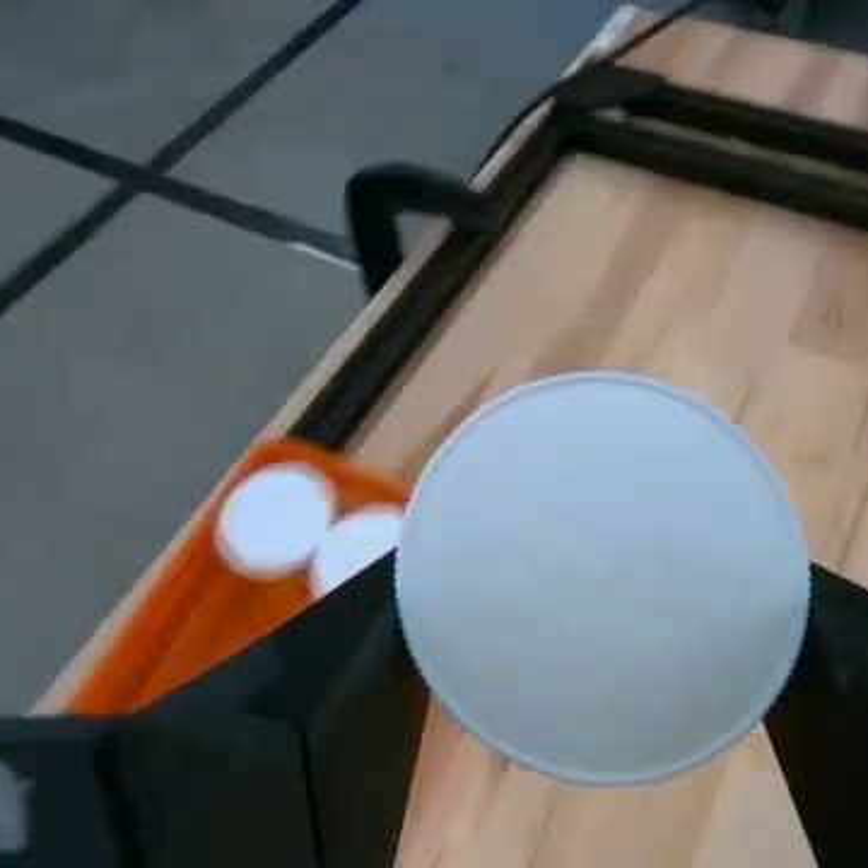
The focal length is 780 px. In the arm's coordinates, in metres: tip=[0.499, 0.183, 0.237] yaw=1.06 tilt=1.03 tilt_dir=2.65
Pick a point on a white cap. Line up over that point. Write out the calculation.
White cap: at (601, 565)
Spot straight below the gripper: (596, 577)
Gap right in the image ≈ -0.001 m
Gap up in the image ≈ -0.013 m
Image right, in the arm's axes = (cos(yaw), sin(yaw)) = (cos(1.06), sin(1.06)) = (0.489, 0.872)
Image up, in the arm's axes = (-sin(yaw), cos(yaw)) = (-0.872, 0.489)
Move = gap right * image right + gap up * image up = -0.001 * (0.489, 0.872) + (-0.013) * (-0.872, 0.489) = (0.011, -0.007) m
Target = tip + move = (0.499, 0.183) + (0.011, -0.007) = (0.510, 0.176) m
Distance to move = sqrt(0.011^2 + (-0.007)^2) = 0.013 m
Lined up before the move (within 0.02 m)? 0.013 < 0.02, so yes
